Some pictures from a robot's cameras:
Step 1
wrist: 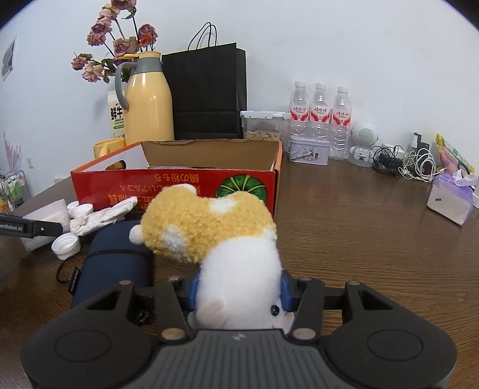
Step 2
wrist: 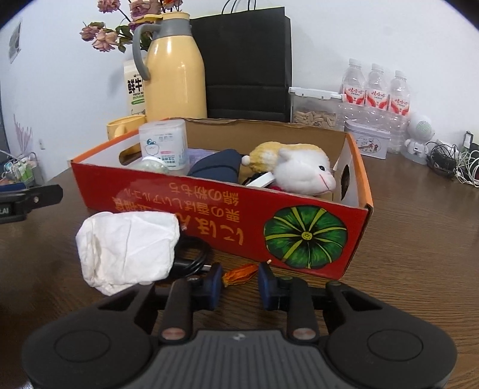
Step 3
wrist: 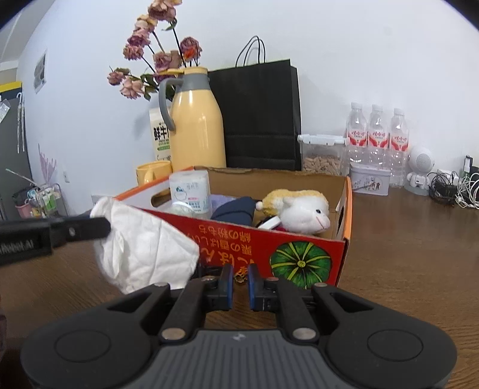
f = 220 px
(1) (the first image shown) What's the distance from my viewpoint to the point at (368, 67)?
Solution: Maybe 484mm.
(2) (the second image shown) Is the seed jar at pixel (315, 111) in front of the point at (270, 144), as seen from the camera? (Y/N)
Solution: N
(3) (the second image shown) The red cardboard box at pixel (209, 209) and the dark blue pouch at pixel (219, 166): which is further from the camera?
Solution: The dark blue pouch is deeper.
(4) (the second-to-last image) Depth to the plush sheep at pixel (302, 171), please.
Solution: The depth is 197mm.
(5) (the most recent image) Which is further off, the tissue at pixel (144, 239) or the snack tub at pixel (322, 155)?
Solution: The snack tub lies farther out.
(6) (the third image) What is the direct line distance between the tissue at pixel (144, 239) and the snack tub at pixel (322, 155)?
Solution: It comes to 451mm.
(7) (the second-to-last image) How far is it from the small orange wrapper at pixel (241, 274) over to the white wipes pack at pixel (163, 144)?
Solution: About 204mm apart.
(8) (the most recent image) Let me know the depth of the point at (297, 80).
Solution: That's 553mm.
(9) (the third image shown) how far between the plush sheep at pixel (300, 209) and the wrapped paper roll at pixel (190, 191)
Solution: I'd say 180mm.
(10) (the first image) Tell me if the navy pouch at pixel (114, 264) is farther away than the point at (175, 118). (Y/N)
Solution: N
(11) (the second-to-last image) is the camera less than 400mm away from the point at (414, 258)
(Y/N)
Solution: Y
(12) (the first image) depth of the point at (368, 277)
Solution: The camera is 195mm from the point at (368, 277).
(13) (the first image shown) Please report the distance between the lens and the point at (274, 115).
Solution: 508mm from the camera.
